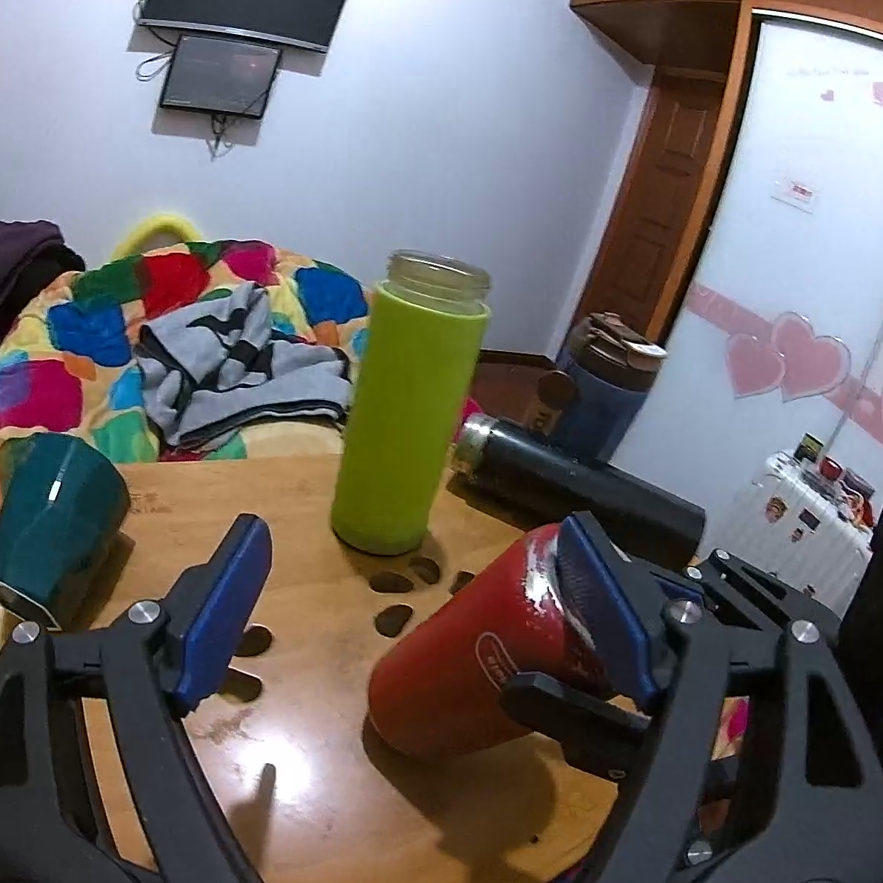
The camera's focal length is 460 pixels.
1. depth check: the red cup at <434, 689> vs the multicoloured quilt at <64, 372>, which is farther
The multicoloured quilt
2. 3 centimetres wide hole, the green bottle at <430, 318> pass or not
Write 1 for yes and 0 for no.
0
